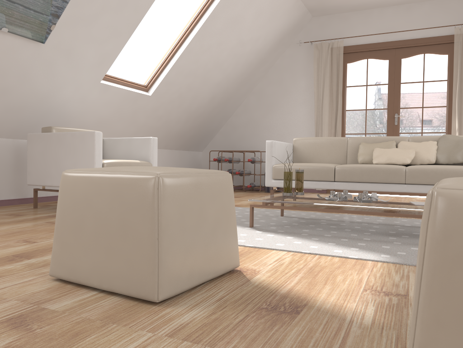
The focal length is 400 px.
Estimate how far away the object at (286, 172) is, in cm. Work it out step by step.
Edge pixels: (286, 147), (291, 196)
Actual size: about 34.8 cm
Size in the image = sqrt((291 - 286)^2 + (196 - 147)^2) = 49 px
Depth = focal length * actual size / size in the image = 400 * 34.8 / 49 = 284.1 cm
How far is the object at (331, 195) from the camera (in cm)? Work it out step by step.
Edge pixels: (317, 195), (337, 193)
Actual size: about 13.7 cm
Size in the image = sqrt((337 - 317)^2 + (195 - 193)^2) = 20 px
Depth = focal length * actual size / size in the image = 400 * 13.7 / 20 = 274.0 cm
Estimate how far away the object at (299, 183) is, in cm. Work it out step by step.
Edge pixels: (299, 169), (299, 195)
Actual size: about 19.0 cm
Size in the image = 195 - 169 = 26 px
Depth = focal length * actual size / size in the image = 400 * 19.0 / 26 = 292.3 cm
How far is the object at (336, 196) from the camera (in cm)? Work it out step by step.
Edge pixels: (324, 197), (347, 199)
Actual size: about 14.9 cm
Size in the image = sqrt((347 - 324)^2 + (199 - 197)^2) = 23 px
Depth = focal length * actual size / size in the image = 400 * 14.9 / 23 = 259.1 cm
